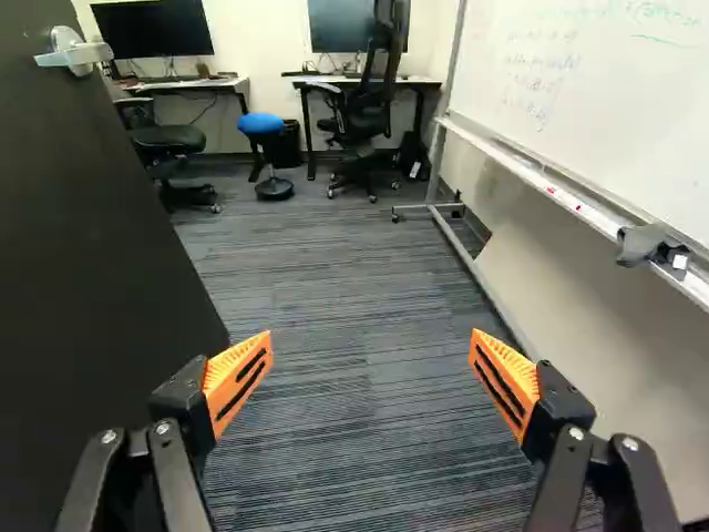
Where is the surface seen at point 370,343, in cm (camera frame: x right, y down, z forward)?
(3.0, 29.0, 116.2)

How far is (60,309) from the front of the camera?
0.379 meters

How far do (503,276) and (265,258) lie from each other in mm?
1336

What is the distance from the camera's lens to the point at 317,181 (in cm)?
254.5

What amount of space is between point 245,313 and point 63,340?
3.011 feet

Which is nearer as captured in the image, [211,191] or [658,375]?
[658,375]

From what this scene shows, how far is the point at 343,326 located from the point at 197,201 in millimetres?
1658

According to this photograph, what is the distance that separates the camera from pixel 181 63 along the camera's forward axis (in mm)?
2241

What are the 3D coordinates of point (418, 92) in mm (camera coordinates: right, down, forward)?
(523, -1773, 2505)

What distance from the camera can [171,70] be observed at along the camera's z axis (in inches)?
88.58

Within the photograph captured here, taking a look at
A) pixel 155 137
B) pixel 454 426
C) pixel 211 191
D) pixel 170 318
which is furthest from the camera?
pixel 211 191

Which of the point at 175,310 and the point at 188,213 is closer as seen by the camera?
the point at 175,310

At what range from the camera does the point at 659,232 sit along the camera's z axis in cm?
50.7

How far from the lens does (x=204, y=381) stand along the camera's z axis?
127mm

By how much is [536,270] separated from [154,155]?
226.7 cm

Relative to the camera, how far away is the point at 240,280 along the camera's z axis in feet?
4.771

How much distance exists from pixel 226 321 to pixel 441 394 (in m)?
1.004

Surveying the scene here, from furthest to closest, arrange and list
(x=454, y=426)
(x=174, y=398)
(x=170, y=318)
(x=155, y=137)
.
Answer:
(x=155, y=137), (x=454, y=426), (x=170, y=318), (x=174, y=398)

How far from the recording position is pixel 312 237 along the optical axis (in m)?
1.789

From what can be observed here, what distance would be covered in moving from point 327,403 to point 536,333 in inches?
34.96

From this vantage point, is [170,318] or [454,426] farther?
[454,426]

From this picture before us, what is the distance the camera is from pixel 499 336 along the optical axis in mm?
1190

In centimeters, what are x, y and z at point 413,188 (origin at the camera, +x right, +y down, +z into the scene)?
(45.9, -81.4, 241.4)
